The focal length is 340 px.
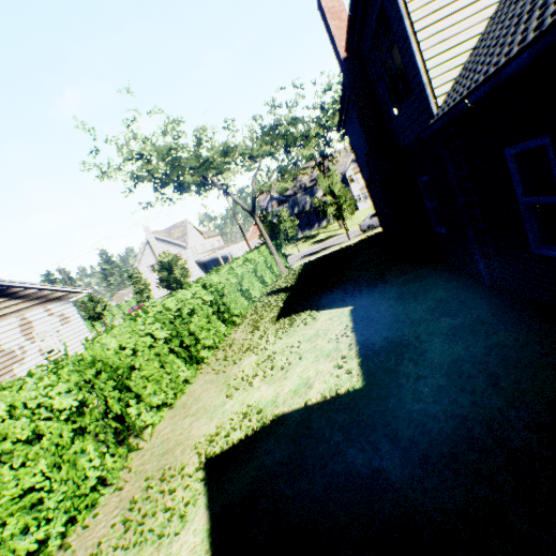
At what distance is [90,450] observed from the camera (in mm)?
6040

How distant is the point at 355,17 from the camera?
8707mm

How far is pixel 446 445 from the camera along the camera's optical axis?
3.58 metres

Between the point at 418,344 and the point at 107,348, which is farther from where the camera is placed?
the point at 107,348

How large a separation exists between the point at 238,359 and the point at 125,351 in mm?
3158

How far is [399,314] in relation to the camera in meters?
7.62

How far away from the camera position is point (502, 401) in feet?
12.3

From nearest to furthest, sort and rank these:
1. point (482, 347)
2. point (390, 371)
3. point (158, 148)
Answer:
point (482, 347), point (390, 371), point (158, 148)

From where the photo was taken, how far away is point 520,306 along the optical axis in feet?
18.7

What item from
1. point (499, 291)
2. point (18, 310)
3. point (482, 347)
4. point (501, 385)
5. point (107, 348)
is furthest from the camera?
point (18, 310)

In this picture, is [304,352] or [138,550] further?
[304,352]

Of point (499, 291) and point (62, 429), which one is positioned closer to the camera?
point (62, 429)

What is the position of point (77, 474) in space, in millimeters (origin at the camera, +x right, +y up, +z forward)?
(-3375, -3345, 5820)

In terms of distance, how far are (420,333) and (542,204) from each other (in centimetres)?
291

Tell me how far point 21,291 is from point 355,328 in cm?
1695

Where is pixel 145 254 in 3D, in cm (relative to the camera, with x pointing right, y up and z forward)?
(-2383, 403, 6407)

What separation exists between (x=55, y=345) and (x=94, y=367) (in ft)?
269

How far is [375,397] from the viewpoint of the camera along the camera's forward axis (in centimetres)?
509

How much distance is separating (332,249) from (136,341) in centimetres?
2700

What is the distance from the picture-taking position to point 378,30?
27.2ft

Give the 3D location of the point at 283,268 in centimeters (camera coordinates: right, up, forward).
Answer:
(53, 66, 2684)

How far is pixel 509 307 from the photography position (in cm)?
581

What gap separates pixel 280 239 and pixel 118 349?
27.8m
